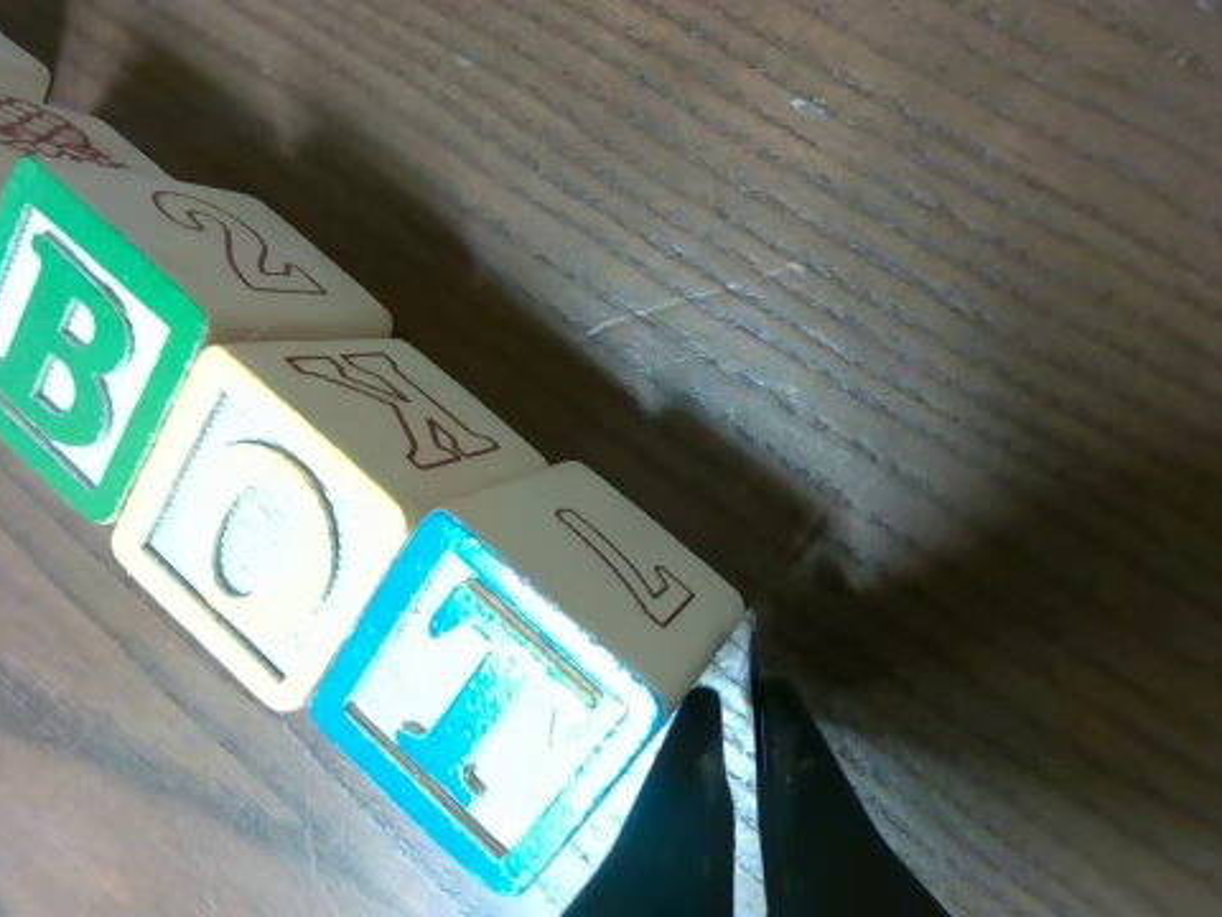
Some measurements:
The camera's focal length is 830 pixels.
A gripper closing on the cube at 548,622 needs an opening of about 1.6 in.
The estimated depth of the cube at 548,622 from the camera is 3.1 in.
